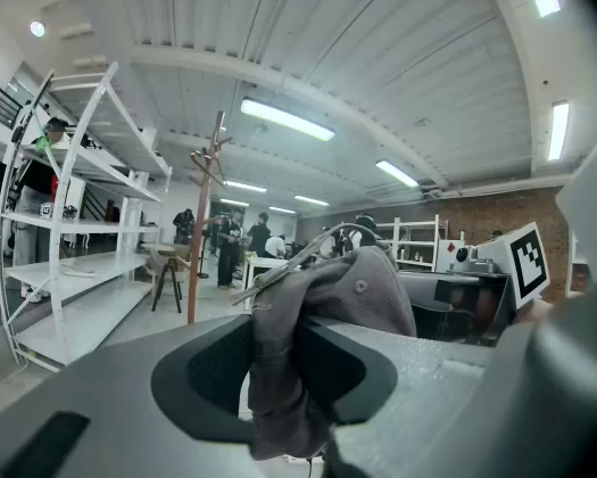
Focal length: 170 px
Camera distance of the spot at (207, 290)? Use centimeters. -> ~283.6cm
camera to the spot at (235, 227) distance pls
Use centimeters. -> ~321.2cm
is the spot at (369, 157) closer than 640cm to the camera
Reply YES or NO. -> YES
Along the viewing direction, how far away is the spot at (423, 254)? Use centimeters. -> ~370.2cm
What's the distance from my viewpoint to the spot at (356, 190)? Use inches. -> ~181.0in
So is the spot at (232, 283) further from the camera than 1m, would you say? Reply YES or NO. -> YES
